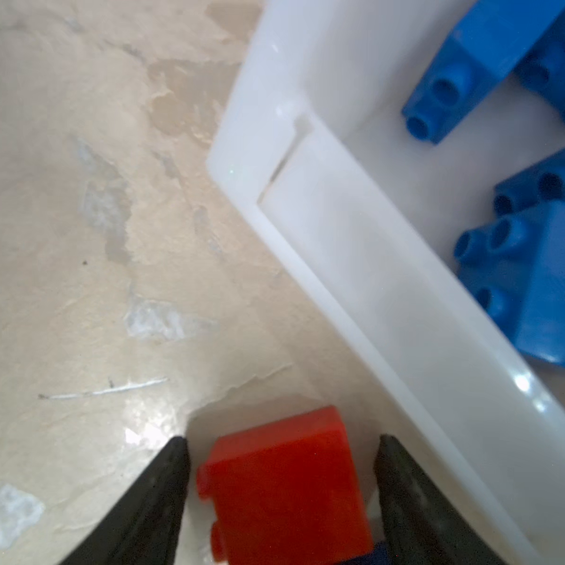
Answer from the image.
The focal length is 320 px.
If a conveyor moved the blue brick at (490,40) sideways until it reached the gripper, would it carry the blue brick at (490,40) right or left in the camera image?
Left.

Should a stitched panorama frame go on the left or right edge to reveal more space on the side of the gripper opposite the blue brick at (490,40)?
Left.

